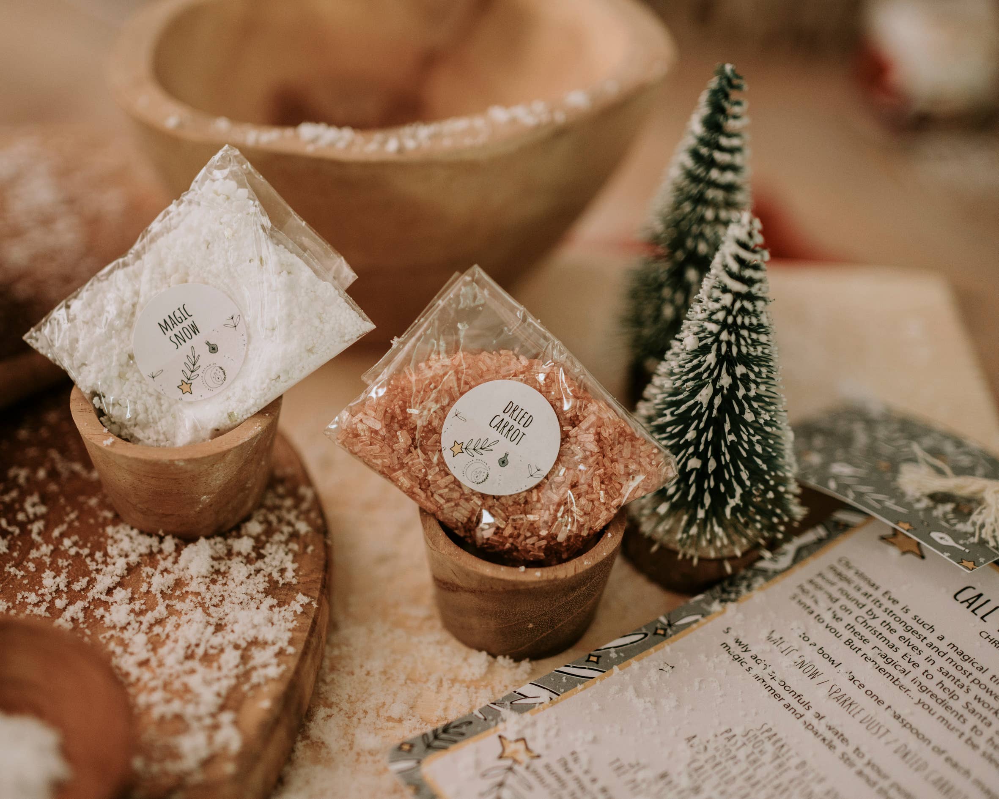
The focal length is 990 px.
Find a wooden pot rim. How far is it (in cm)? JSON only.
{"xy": [167, 453], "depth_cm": 28.5}
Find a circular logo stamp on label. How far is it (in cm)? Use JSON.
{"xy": [190, 342], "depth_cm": 30.1}
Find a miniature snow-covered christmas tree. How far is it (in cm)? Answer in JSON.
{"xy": [725, 415], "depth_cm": 31.2}
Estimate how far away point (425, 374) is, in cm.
29.3
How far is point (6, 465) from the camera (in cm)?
34.4
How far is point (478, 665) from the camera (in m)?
0.317
